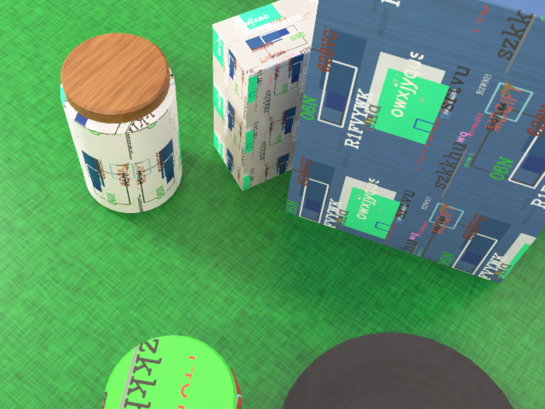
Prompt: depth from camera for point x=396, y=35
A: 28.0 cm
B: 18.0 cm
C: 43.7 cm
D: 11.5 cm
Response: C

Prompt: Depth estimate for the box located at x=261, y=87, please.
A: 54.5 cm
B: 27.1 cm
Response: A

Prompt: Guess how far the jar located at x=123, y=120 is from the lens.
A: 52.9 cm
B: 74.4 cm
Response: A

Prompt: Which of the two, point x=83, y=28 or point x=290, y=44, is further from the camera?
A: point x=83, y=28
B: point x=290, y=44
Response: A

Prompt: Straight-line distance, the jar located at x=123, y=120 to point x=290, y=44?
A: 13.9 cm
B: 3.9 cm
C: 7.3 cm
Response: A

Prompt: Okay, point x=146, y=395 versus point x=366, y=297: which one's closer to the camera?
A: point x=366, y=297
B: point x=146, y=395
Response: B

